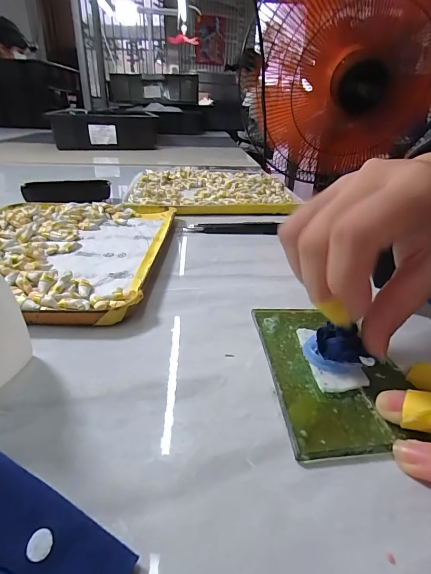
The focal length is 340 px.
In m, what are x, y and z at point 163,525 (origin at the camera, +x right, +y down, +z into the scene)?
(-0.017, 0.078, 0.109)

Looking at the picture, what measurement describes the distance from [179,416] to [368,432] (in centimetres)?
7.9

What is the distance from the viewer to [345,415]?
0.146m

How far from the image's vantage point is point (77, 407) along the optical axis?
152 millimetres

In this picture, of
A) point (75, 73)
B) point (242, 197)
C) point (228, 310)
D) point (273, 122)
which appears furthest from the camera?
point (75, 73)

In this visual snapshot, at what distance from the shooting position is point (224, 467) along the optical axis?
128mm

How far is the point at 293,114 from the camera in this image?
2.399ft

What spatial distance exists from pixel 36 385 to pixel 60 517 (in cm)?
7.5

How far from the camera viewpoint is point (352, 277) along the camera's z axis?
5.02 inches

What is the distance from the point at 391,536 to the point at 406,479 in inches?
0.94

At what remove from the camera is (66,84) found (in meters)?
1.532

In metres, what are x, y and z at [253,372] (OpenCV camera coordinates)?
(0.020, 0.045, 0.175)

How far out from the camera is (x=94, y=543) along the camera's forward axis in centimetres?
10.1

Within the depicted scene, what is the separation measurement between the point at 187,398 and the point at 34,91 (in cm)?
181.7

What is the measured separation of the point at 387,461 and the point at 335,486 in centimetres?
2.5

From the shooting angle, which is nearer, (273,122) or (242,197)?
(242,197)

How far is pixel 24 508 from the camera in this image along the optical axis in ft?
0.348

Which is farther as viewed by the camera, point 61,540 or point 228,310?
point 228,310

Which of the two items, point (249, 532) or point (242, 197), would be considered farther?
point (242, 197)

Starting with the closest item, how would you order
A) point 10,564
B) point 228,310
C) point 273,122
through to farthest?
point 10,564
point 228,310
point 273,122

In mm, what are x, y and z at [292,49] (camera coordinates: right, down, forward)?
(170, -529, 748)

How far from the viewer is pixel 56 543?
99mm

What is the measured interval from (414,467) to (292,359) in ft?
0.225
